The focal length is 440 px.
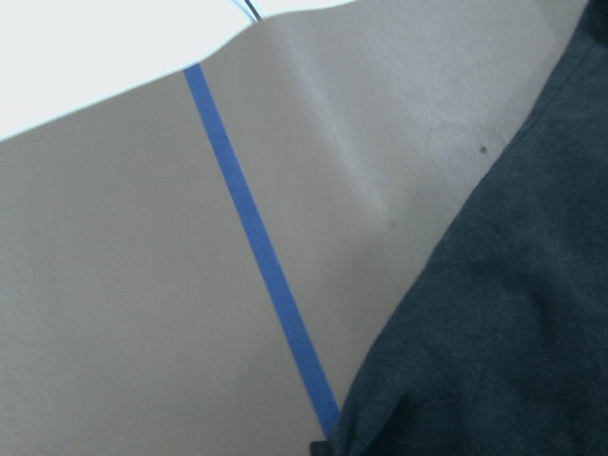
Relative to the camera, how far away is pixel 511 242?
196 mm

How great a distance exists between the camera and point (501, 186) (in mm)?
209

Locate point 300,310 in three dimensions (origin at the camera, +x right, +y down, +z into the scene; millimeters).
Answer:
(-2, 37, 204)

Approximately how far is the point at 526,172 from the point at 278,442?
0.546 ft

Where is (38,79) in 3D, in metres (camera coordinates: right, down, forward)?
(-0.165, -0.094, 0.274)

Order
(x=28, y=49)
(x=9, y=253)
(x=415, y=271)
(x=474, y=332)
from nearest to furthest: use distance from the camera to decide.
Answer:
(x=474, y=332) → (x=415, y=271) → (x=9, y=253) → (x=28, y=49)

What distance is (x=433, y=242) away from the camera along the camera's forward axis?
210 mm

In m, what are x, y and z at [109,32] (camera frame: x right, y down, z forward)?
(-0.125, -0.127, 0.282)

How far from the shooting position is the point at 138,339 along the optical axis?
0.207 m

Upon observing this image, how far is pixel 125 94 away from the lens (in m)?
0.253

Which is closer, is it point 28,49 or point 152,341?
point 152,341

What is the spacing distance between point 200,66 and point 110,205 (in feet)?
0.308

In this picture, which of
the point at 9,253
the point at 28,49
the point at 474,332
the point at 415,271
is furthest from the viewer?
the point at 28,49

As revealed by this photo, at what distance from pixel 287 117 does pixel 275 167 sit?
30mm

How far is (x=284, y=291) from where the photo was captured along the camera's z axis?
0.208 meters

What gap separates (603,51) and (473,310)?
0.513ft

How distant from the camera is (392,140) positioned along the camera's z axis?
0.752 ft

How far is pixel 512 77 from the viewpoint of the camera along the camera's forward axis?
0.773 feet

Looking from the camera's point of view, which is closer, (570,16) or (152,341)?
(152,341)

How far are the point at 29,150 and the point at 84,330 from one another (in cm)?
11.0

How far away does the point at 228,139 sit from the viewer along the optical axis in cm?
23.7

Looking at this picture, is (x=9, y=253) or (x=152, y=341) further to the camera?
(x=9, y=253)

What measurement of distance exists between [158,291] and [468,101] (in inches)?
7.33
